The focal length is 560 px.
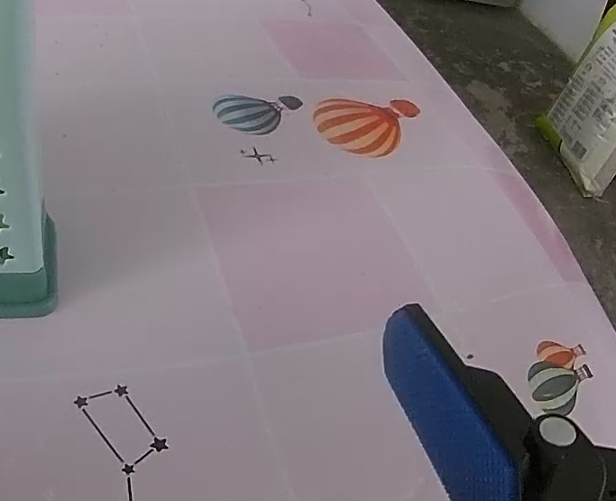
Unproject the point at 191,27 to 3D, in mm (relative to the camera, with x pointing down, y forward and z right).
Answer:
(-163, 377, -81)

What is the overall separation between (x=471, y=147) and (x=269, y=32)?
17.4cm

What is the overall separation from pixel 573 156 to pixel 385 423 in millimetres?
1256

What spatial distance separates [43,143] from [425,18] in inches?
68.29

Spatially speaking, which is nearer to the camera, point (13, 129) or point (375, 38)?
point (13, 129)

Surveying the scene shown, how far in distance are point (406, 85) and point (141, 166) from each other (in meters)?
0.221

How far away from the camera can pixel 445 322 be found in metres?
0.250

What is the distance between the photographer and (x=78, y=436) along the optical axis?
0.169m

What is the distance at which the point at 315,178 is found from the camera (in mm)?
294

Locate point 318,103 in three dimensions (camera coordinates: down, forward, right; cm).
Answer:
(-9.2, 34.6, 0.9)

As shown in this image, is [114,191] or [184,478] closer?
[184,478]

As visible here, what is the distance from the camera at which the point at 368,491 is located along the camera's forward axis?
18.7 cm

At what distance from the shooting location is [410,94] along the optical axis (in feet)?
1.278

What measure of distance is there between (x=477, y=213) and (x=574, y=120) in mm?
1129

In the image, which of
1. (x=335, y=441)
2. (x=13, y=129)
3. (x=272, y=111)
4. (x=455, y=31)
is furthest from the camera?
(x=455, y=31)

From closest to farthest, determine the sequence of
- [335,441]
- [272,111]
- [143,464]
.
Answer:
1. [143,464]
2. [335,441]
3. [272,111]

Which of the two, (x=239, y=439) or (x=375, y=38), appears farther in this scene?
(x=375, y=38)

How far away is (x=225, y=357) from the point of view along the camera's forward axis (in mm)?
209

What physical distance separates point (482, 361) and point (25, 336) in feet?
0.629

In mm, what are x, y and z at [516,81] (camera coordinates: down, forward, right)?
(-479, 1578, 667)

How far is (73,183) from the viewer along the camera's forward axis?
0.800 feet

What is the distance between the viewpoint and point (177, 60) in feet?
1.117

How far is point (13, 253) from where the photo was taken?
16.8cm
